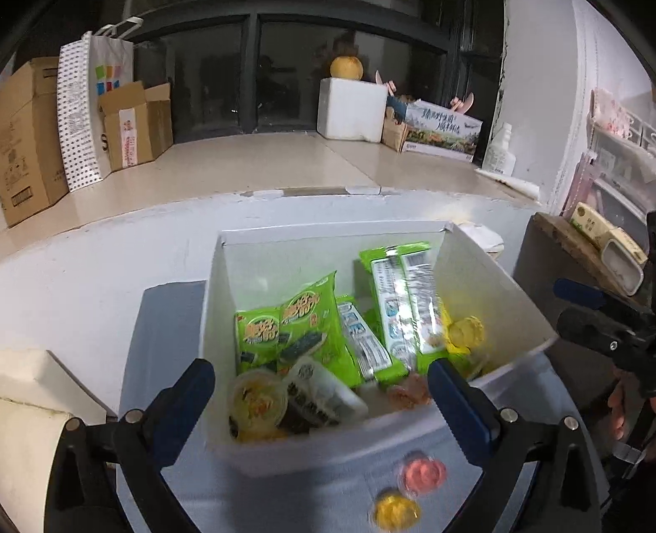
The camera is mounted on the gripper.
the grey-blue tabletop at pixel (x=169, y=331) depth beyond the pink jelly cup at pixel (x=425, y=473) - 11 cm.
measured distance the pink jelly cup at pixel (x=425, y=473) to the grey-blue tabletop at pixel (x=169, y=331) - 33 cm.
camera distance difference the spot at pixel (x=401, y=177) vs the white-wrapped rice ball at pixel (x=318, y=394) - 24 cm.
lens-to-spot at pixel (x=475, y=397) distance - 7 cm.
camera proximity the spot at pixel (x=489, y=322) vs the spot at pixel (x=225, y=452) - The spot at pixel (x=225, y=452).
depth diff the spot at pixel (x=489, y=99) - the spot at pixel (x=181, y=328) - 32 cm.
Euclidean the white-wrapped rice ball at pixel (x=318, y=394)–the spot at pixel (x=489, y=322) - 21 cm.
